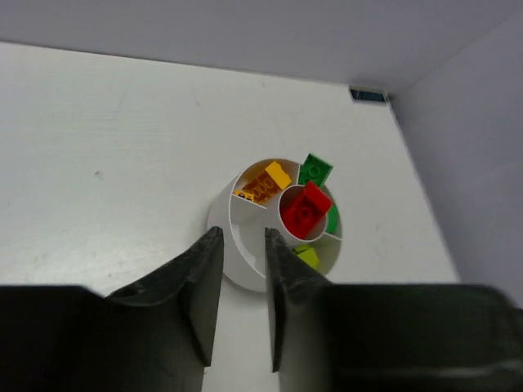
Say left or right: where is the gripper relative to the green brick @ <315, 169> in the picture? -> left
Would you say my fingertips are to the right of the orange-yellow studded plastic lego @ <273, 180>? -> no
